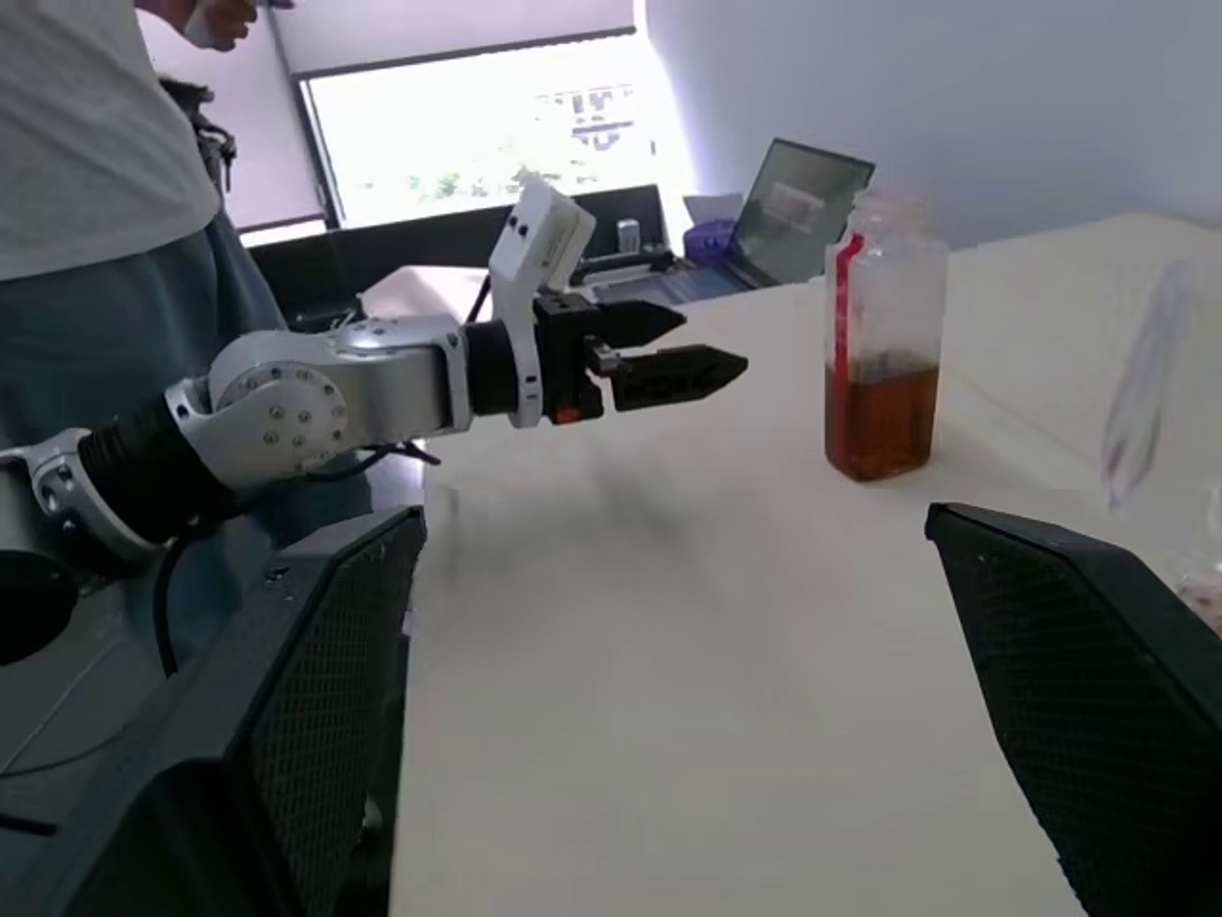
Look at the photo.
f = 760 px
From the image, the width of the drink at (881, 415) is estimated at 60 millimetres.
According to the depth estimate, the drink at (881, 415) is 413 millimetres from the camera.
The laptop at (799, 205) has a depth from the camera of 1120 millimetres.
